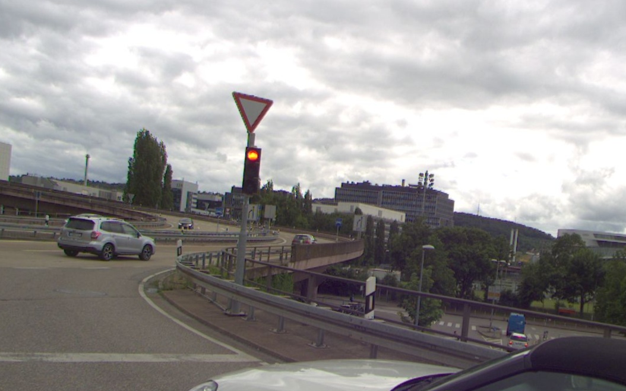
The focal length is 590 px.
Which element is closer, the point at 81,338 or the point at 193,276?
the point at 81,338

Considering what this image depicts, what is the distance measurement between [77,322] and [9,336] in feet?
5.47

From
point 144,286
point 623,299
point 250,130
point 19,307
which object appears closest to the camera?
point 19,307

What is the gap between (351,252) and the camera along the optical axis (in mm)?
53227

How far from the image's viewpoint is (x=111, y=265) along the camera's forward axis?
2363 cm

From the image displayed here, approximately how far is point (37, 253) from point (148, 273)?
597cm

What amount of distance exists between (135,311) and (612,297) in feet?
181

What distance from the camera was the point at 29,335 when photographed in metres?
8.22

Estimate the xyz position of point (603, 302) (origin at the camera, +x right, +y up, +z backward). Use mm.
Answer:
(29571, -10299, -55411)

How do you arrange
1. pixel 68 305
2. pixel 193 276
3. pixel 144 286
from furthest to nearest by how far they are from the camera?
pixel 144 286, pixel 193 276, pixel 68 305

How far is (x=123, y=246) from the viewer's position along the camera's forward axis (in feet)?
85.7

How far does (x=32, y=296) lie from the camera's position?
12367mm

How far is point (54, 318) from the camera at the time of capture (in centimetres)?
980

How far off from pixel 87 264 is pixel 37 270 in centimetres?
460

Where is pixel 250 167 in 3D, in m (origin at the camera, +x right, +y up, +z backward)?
(-1.16, 0.51, -11.96)

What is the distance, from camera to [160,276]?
21465 millimetres

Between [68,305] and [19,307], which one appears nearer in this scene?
[19,307]

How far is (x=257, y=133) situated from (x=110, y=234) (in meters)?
13.2

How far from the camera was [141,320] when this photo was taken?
10692 mm

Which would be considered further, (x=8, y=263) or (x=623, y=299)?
(x=623, y=299)

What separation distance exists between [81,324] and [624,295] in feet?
162

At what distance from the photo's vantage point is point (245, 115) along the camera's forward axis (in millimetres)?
12432

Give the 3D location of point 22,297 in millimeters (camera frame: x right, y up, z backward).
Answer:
(-5461, -1924, -12077)
